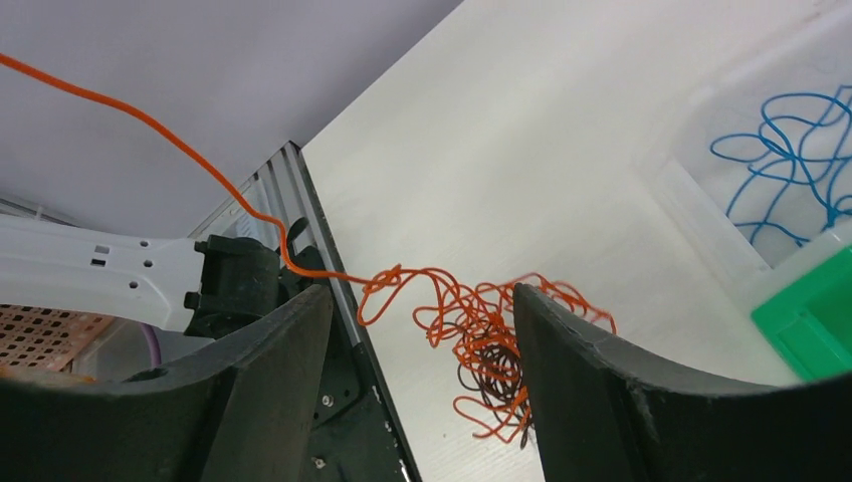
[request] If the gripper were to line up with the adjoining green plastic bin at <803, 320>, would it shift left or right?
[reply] The adjoining green plastic bin at <803, 320>? right.
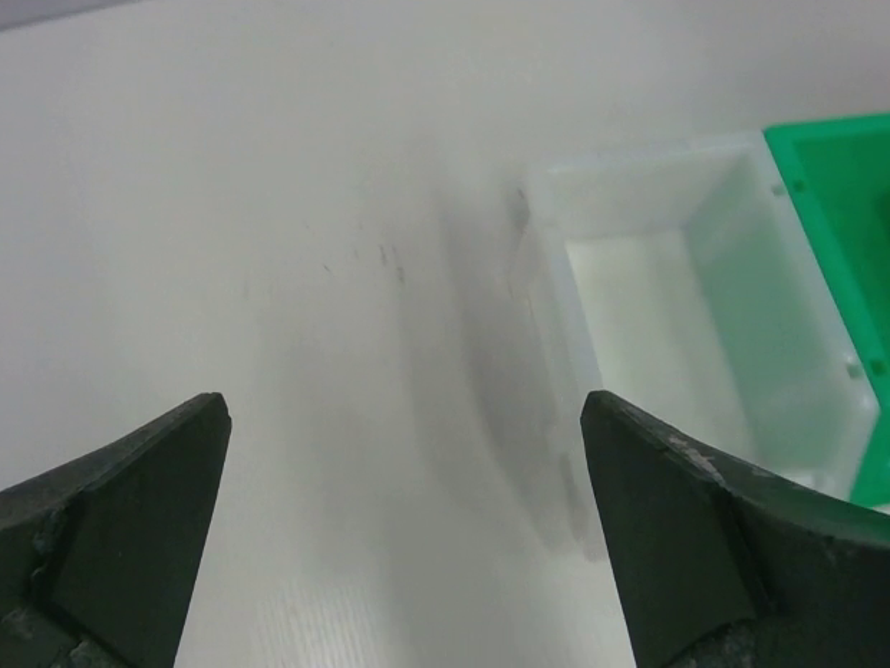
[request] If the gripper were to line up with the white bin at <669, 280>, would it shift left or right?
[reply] The white bin at <669, 280>? right.
